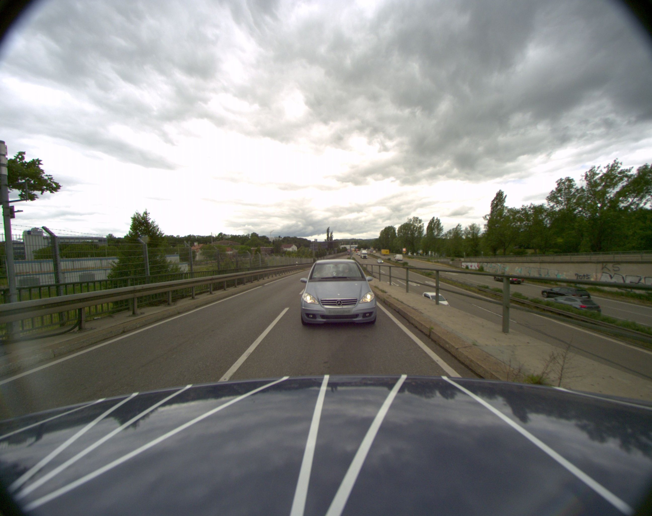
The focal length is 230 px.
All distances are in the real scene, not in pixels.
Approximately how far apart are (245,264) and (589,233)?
216ft

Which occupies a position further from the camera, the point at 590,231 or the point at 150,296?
the point at 590,231

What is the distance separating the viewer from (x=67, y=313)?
4563 mm

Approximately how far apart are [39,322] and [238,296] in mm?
7072

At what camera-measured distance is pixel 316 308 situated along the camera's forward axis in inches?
197

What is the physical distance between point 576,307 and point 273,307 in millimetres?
27253

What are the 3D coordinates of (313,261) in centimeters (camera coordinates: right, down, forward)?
(-378, 30, 6096)

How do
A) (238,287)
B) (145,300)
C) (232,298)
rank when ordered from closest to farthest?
(145,300), (232,298), (238,287)

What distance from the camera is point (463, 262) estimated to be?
6125 centimetres

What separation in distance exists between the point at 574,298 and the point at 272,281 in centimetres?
1710

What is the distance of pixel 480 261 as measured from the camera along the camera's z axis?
5363 centimetres

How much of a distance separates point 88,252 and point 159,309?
257 cm

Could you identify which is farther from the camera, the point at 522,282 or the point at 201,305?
the point at 522,282

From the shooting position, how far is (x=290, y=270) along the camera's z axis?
28.9 meters

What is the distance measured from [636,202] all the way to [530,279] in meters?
29.6

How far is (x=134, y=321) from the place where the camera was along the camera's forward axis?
608 cm

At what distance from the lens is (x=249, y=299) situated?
1018cm

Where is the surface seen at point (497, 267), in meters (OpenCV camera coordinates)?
(35.78, 1.55, 48.07)

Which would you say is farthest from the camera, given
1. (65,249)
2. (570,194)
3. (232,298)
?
(570,194)

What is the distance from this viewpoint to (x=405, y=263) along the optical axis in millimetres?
64819

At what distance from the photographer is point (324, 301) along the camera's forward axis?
16.6 feet

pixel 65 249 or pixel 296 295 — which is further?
pixel 296 295

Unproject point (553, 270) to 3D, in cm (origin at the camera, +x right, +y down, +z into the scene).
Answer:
(3517, 156, 3568)
